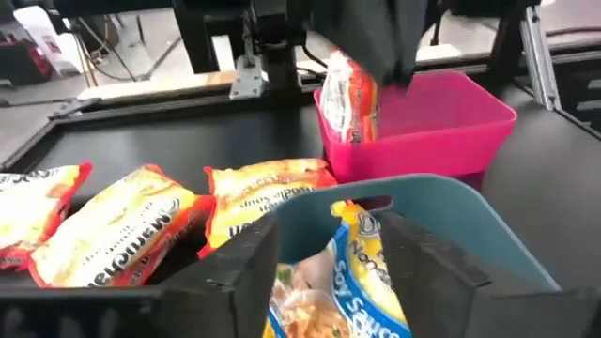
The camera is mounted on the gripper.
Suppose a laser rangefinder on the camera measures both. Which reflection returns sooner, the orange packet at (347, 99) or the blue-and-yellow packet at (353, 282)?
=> The blue-and-yellow packet
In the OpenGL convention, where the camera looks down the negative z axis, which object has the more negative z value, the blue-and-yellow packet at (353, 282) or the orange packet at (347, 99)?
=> The orange packet
